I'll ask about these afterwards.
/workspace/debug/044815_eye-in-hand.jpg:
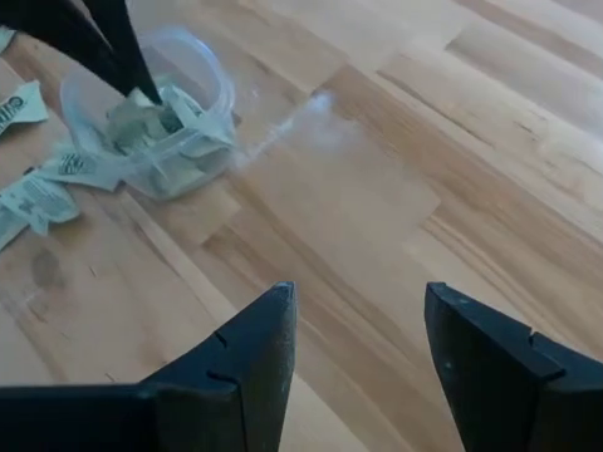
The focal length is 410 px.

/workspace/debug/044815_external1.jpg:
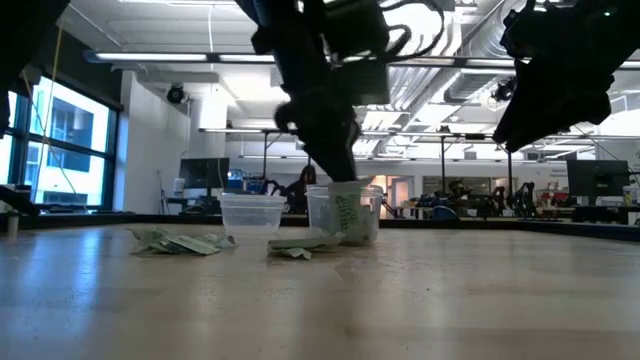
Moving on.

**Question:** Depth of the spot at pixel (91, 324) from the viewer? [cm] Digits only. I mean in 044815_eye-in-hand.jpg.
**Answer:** 23.6

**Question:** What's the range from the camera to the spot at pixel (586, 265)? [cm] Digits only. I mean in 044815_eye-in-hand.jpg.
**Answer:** 20.8

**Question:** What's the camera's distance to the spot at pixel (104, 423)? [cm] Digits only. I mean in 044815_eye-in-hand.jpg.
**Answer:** 3.7

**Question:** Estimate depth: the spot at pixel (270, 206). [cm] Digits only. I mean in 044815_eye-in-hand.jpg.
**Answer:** 25.0

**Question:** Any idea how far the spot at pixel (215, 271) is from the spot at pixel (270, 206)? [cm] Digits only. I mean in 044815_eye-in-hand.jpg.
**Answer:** 5.1

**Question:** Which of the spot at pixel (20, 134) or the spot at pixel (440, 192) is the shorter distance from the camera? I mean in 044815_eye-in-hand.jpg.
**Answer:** spot at pixel (440, 192)

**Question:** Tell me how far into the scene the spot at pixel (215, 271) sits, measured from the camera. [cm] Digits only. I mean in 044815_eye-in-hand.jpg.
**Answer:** 23.8

